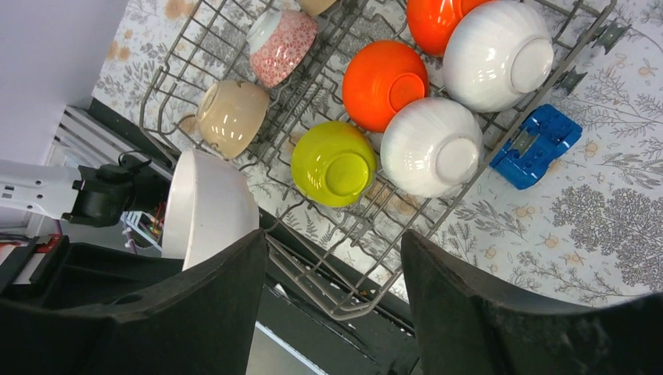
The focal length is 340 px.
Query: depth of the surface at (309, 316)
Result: 49.8 centimeters
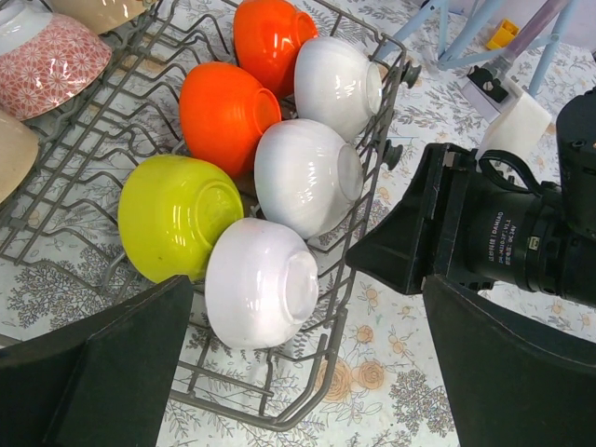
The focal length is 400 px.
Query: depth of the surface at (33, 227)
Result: 35.9 centimeters
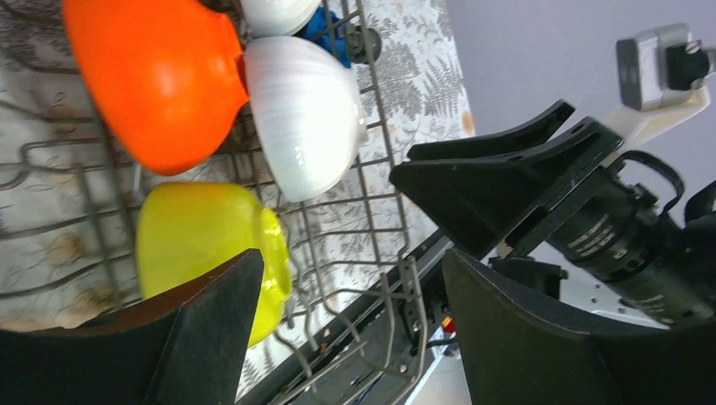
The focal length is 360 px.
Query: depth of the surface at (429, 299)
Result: 47.3 centimeters
